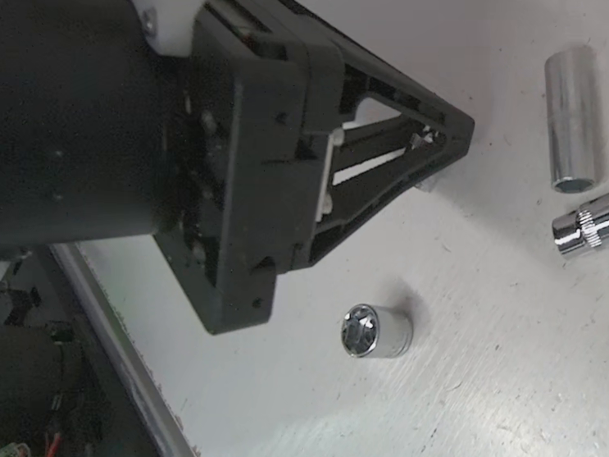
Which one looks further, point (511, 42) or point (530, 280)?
point (511, 42)

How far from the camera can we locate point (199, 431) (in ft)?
0.983

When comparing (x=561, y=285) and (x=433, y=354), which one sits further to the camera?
(x=433, y=354)

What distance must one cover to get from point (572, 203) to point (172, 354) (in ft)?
0.721

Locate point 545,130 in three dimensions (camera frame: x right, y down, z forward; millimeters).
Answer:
(90, -35, 194)

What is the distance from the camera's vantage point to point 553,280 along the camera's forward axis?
0.599ft

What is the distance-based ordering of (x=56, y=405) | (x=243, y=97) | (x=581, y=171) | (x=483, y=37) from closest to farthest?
1. (x=243, y=97)
2. (x=581, y=171)
3. (x=483, y=37)
4. (x=56, y=405)

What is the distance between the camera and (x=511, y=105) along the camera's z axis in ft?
0.680

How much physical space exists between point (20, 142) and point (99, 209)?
0.020 meters

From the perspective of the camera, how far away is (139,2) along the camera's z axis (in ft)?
0.477

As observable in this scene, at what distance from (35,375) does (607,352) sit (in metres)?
0.301

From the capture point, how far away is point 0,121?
0.138 metres

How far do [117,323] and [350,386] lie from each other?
166mm

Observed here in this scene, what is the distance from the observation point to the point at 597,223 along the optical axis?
0.546 ft

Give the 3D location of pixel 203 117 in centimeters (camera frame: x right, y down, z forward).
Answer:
(-2.0, -2.4, 14.4)

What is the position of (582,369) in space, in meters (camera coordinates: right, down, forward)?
(0.092, 0.046, 0.169)

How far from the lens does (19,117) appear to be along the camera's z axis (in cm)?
13.9

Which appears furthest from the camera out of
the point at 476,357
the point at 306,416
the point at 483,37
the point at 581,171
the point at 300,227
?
the point at 306,416

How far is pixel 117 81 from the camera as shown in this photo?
0.142 metres

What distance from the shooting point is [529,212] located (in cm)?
19.4

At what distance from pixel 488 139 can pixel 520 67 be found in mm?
30

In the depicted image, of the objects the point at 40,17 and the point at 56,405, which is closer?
the point at 40,17

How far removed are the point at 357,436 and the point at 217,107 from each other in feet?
0.481
